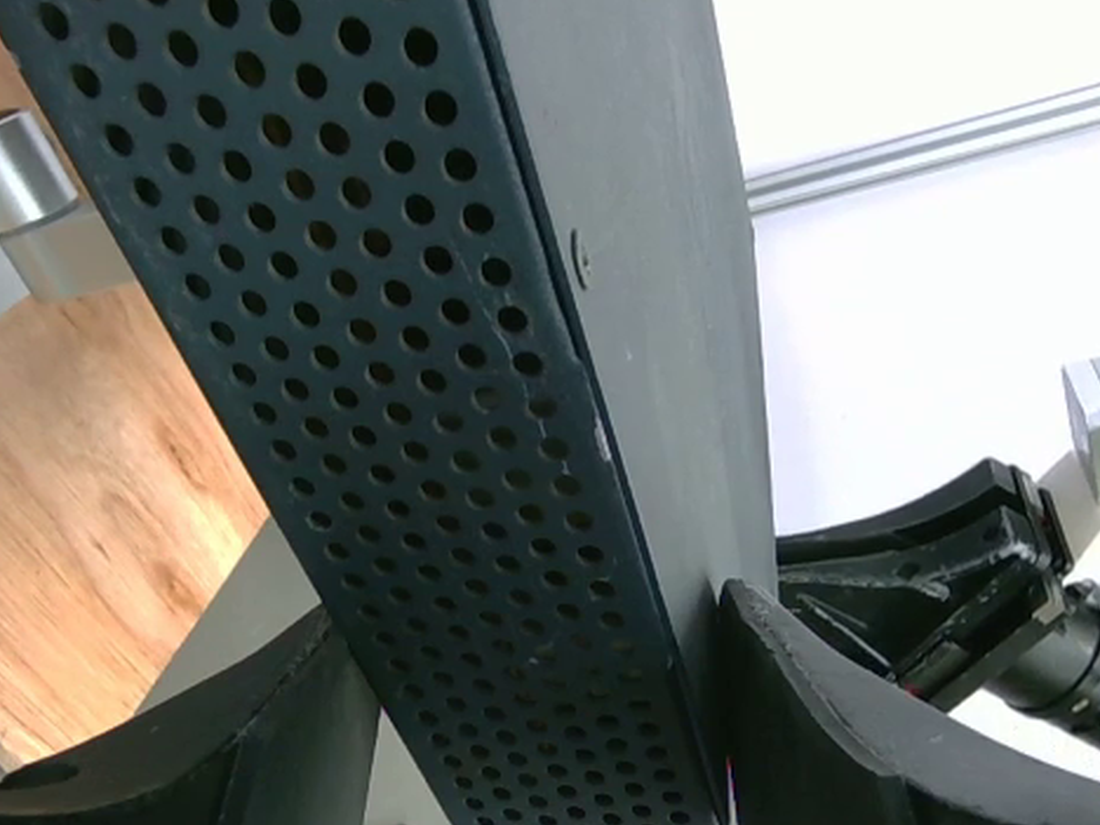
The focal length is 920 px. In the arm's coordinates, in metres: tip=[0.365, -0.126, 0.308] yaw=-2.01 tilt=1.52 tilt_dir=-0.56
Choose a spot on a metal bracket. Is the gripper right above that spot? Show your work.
Metal bracket: pixel (3, 229)
Going straight down, the gripper lands at: (546, 601)
Error right in the image ≈ 0.003 m
Error up in the image ≈ 0.193 m
Image right, in the arm's axes = (cos(yaw), sin(yaw)) = (cos(-2.01), sin(-2.01)) = (-0.425, -0.905)
Image up, in the arm's axes = (-sin(yaw), cos(yaw)) = (0.905, -0.425)
Move = error right * image right + error up * image up = 0.003 * (-0.425, -0.905) + 0.193 * (0.905, -0.425) = (0.173, -0.085) m
Target = tip + move = (0.365, -0.126) + (0.173, -0.085) = (0.538, -0.211) m
Distance to move = sqrt(0.173^2 + (-0.085)^2) = 0.193 m
Lined up (within 0.02 m)? 0.193 >= 0.02, so no
